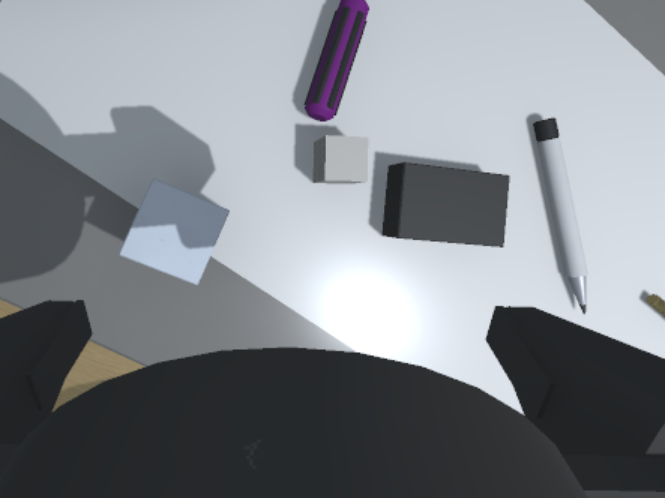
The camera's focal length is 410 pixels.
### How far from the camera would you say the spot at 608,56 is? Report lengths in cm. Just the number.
29.6

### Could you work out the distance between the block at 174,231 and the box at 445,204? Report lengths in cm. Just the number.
15.1

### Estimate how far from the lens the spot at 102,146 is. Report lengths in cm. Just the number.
20.1

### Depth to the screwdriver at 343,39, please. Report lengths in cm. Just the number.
21.8

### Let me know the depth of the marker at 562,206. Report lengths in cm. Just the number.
28.1

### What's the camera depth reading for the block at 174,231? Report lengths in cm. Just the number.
18.2

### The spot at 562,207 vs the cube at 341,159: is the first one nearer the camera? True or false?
False.

